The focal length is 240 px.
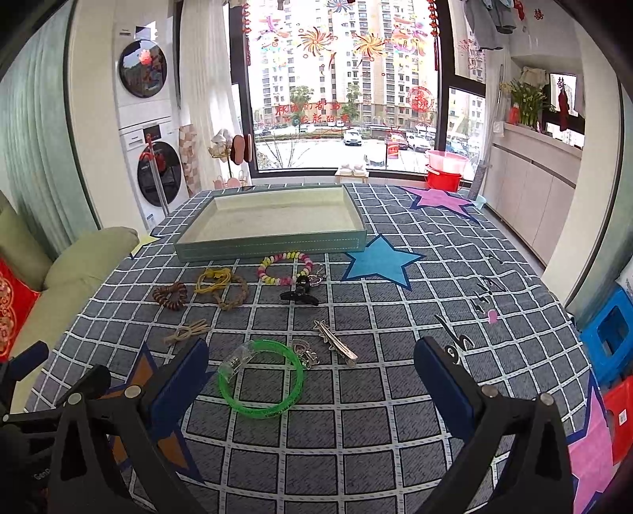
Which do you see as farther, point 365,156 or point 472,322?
point 365,156

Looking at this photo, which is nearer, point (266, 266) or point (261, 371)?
point (261, 371)

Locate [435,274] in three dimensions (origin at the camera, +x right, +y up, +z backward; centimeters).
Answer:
(17.1, -0.7, -30.1)

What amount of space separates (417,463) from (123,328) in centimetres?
34.8

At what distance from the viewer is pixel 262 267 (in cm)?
31.9

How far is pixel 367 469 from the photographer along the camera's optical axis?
0.13 metres

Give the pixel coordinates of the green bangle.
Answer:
(260, 377)

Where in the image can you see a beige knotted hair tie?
(188, 332)

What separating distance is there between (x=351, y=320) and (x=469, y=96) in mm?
2446

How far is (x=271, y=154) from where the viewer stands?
208.6 cm

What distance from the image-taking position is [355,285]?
0.29 meters

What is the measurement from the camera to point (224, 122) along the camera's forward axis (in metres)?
1.74

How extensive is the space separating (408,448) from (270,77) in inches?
93.98

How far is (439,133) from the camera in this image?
170.3 cm

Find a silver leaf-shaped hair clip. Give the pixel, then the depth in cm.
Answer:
[334, 342], 22.0 cm

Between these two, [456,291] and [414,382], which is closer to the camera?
[414,382]

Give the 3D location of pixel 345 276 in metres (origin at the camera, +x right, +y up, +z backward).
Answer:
(0.045, -0.008, -0.309)

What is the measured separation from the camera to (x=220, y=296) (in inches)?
11.31

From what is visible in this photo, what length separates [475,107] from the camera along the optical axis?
1.46 metres

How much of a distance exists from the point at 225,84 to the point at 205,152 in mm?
644
